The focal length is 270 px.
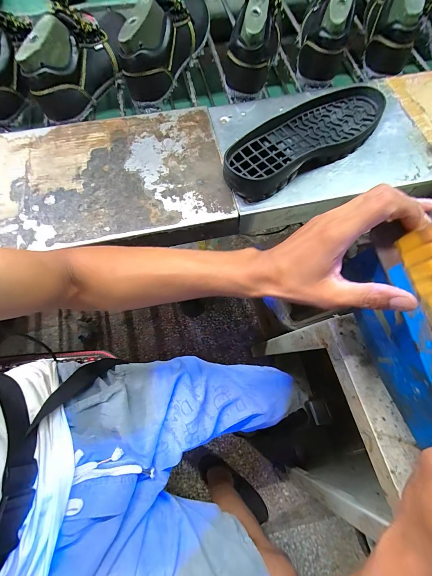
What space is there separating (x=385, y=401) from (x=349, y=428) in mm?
544

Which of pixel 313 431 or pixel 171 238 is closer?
pixel 171 238

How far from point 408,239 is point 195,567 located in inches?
20.42

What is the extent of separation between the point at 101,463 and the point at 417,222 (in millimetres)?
479

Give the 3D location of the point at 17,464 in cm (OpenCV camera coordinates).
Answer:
(-23.3, 20.7, 31.2)

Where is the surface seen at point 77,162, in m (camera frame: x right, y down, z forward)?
(-0.213, -0.194, 0.410)

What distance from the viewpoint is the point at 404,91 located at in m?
0.46

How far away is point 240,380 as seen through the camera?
480mm

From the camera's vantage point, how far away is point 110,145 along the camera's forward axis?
420 millimetres

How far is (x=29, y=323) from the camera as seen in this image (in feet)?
3.33

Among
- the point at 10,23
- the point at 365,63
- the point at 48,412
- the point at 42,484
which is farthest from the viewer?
the point at 365,63

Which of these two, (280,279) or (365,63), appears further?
(365,63)

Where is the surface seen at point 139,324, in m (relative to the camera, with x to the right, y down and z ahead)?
(-0.302, 0.144, 1.046)

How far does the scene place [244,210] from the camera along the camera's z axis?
1.263 ft

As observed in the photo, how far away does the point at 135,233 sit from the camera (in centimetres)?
37.1

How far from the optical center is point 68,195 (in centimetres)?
39.0

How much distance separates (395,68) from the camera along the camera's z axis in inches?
19.84

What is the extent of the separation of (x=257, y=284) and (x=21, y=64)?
0.50 meters

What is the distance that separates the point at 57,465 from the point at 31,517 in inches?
2.04

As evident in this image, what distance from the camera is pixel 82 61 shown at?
17.21 inches

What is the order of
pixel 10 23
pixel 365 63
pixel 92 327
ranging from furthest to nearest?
pixel 92 327, pixel 365 63, pixel 10 23

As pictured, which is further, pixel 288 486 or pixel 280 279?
pixel 288 486
